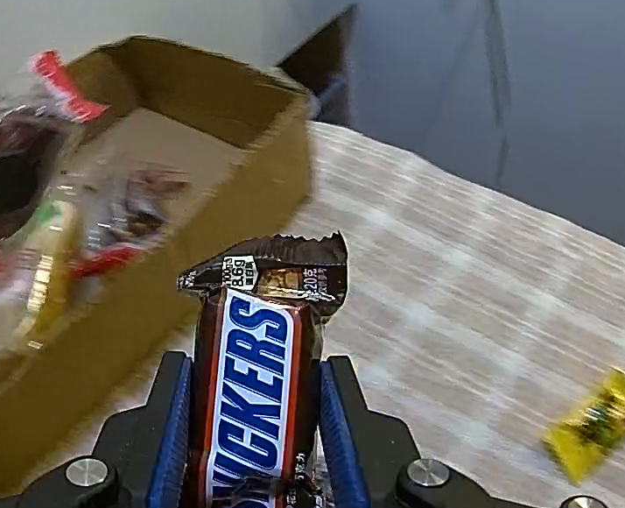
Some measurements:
Question: Am I right that the surface at (24,336) is closer to the camera than the surface at (333,349), or not?
Answer: Yes.

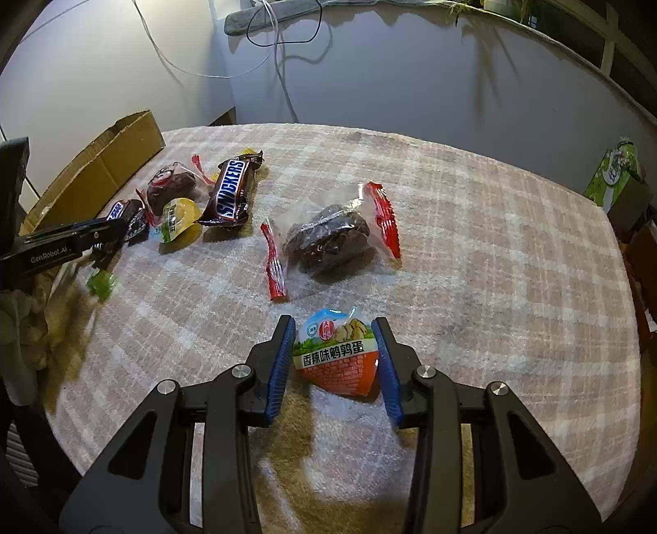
Question: Am I right that the surface at (395,73) is closer to the camera than the surface at (322,433), or not?
Answer: No.

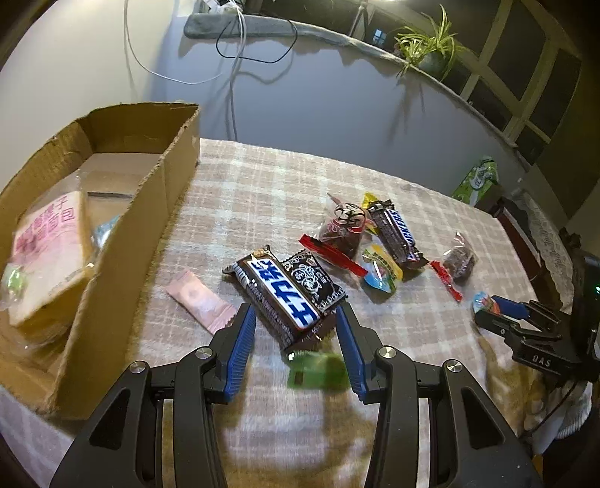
Question: Am I right that the surface at (406,107) is closer to the camera than the surface at (182,333), or not?
Answer: No.

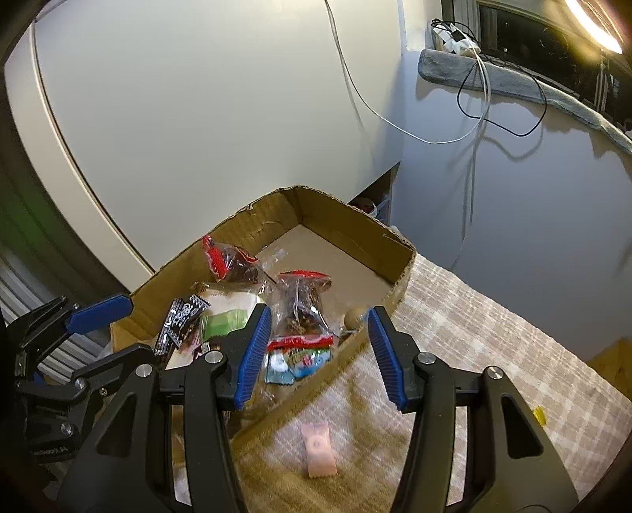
Question: Am I right that the surface at (434,145) is closer to the camera than the surface at (445,215), or not?
Answer: Yes.

